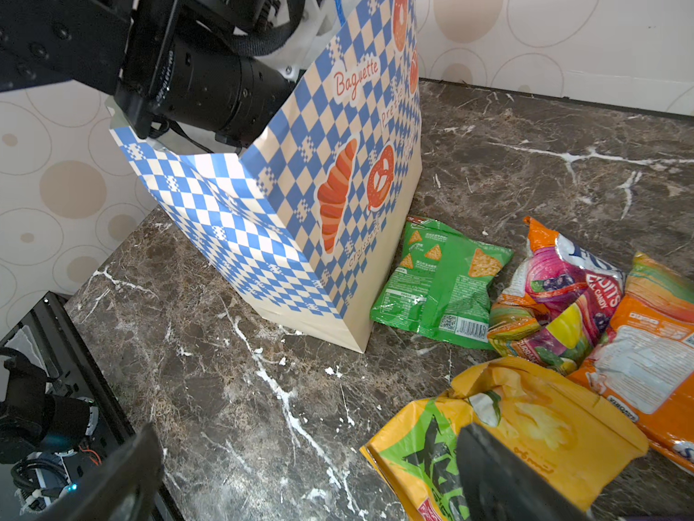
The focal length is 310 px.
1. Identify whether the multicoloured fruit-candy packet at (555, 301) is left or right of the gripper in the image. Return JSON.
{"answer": "right"}
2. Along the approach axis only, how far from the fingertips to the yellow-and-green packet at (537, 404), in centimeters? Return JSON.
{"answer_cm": 11}
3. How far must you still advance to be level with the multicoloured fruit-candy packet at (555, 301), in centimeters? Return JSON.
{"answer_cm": 18}
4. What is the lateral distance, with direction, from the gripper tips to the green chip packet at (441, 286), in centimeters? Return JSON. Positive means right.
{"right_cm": 14}
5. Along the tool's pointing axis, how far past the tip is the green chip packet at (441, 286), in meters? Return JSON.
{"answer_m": 0.22}
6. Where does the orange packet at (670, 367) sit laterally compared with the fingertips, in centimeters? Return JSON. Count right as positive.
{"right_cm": 29}
